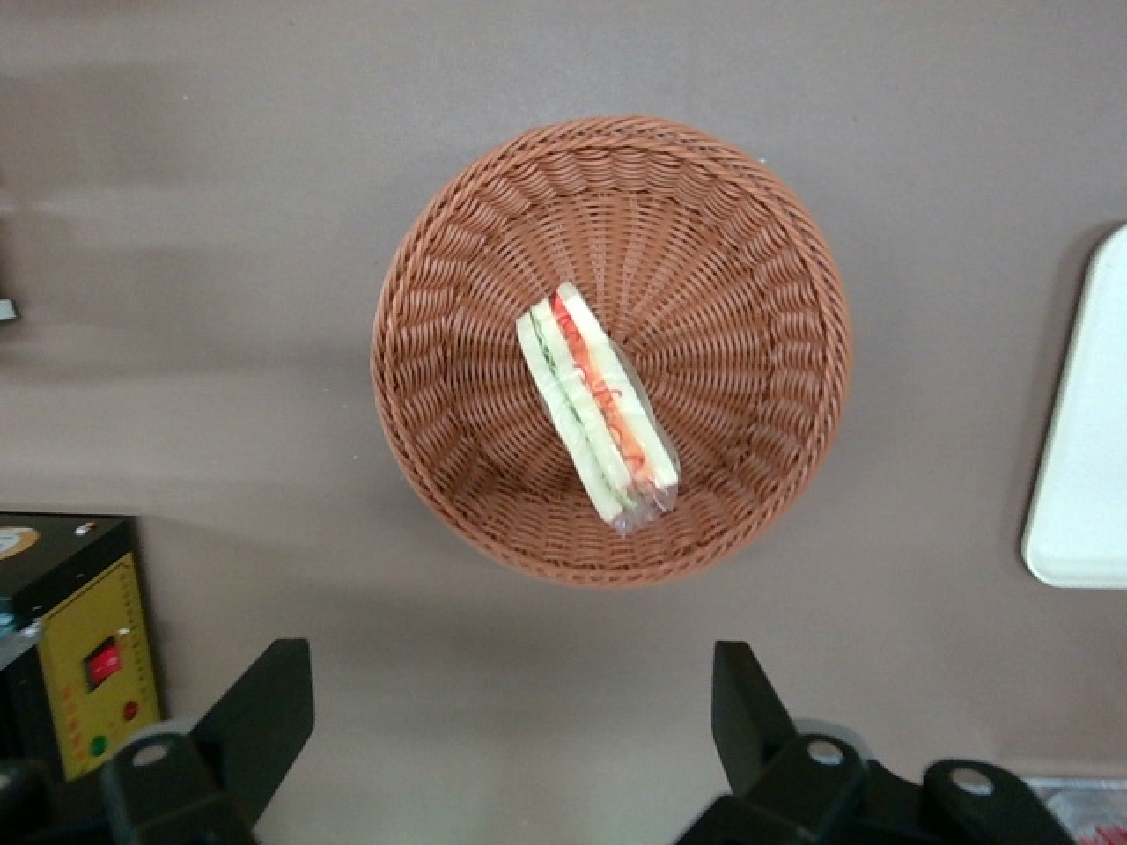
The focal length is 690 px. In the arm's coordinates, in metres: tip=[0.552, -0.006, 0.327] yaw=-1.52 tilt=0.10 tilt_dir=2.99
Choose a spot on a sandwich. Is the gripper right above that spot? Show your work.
Sandwich: at (594, 425)
Going straight down, the gripper lands at: (552, 412)
Gap right in the image ≈ 0.024 m
Gap up in the image ≈ -0.003 m
Image right, in the arm's axes = (cos(yaw), sin(yaw)) = (cos(-1.52), sin(-1.52)) = (0.051, -0.999)
Image up, in the arm's axes = (-sin(yaw), cos(yaw)) = (0.999, 0.051)
Move = gap right × image right + gap up × image up = 0.024 × (0.051, -0.999) + (-0.003) × (0.999, 0.051) = (-0.002, -0.024) m
New position = tip + move = (0.552, -0.006) + (-0.002, -0.024) = (0.550, -0.030) m
Distance to move = √((-0.002)² + (-0.024)²) = 0.024 m
Lined up (within 0.02 m)? 0.024 ≥ 0.02, so no
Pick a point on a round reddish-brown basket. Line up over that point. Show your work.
Round reddish-brown basket: at (740, 264)
Going straight down, the gripper lands at: (552, 412)
Gap right in the image ≈ 0.121 m
Gap up in the image ≈ 0.080 m
Image right, in the arm's axes = (cos(yaw), sin(yaw)) = (cos(-1.52), sin(-1.52)) = (0.051, -0.999)
Image up, in the arm's axes = (-sin(yaw), cos(yaw)) = (0.999, 0.051)
Move = gap right × image right + gap up × image up = 0.121 × (0.051, -0.999) + 0.080 × (0.999, 0.051) = (0.086, -0.117) m
New position = tip + move = (0.552, -0.006) + (0.086, -0.117) = (0.638, -0.123) m
Distance to move = √(0.086² + (-0.117)²) = 0.145 m
Lined up before moving (within 0.02 m)? 0.145 ≥ 0.02, so no
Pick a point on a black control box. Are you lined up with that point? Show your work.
Black control box: at (80, 643)
Going straight down, the gripper lands at: (552, 412)
Gap right in the image ≈ -0.316 m
Gap up in the image ≈ -0.155 m
Image right, in the arm's axes = (cos(yaw), sin(yaw)) = (cos(-1.52), sin(-1.52)) = (0.051, -0.999)
Image up, in the arm's axes = (-sin(yaw), cos(yaw)) = (0.999, 0.051)
Move = gap right × image right + gap up × image up = -0.316 × (0.051, -0.999) + (-0.155) × (0.999, 0.051) = (-0.171, 0.308) m
New position = tip + move = (0.552, -0.006) + (-0.171, 0.308) = (0.381, 0.302) m
Distance to move = √((-0.171)² + 0.308²) = 0.352 m
Lined up (within 0.02 m)? 0.352 ≥ 0.02, so no
